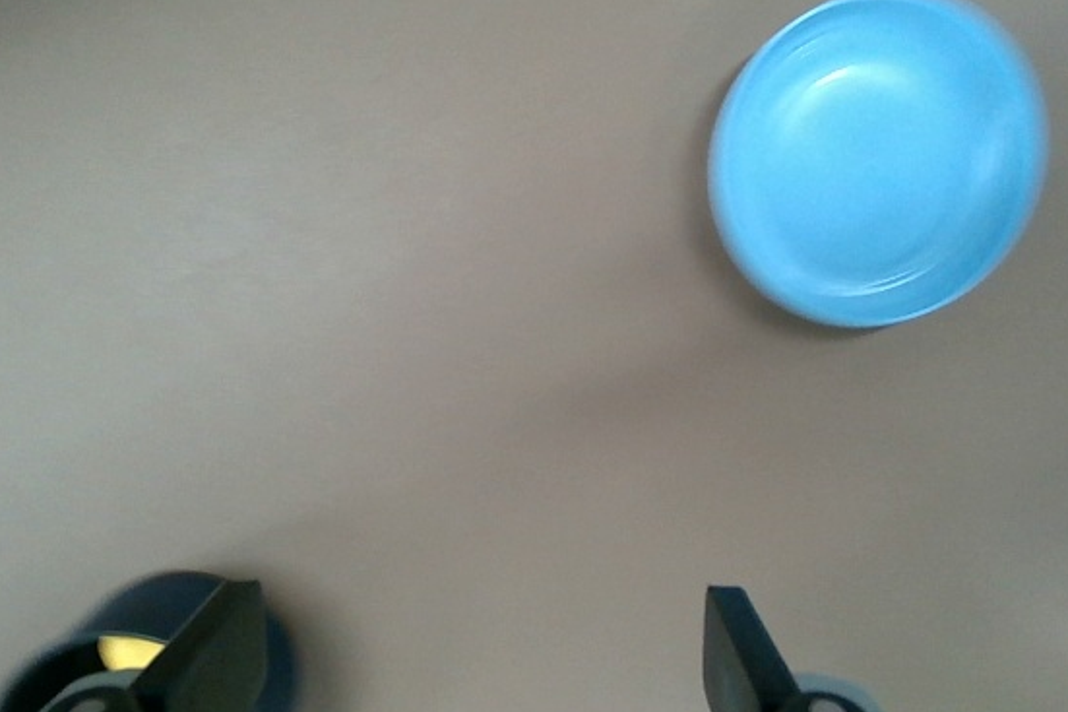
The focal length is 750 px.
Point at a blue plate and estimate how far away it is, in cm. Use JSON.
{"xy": [879, 146], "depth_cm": 46.5}
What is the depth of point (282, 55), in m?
0.464
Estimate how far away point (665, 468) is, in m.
0.511
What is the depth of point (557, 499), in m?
0.515
